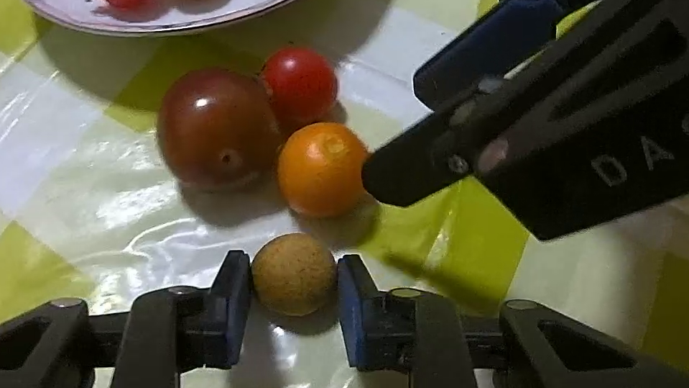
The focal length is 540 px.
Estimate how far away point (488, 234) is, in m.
0.175
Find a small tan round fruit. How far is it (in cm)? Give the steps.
Position in the image: (294, 269)
Endpoints: (282, 236), (308, 314)
Apparent span = √((308 - 282)² + (314 - 236)²) = 82 px
Real span ≈ 2.4 cm
Distance = focal length × real span / apparent span = 540 × 2.4 / 82 = 15.8 cm
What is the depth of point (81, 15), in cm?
20.6
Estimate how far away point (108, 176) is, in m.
0.190
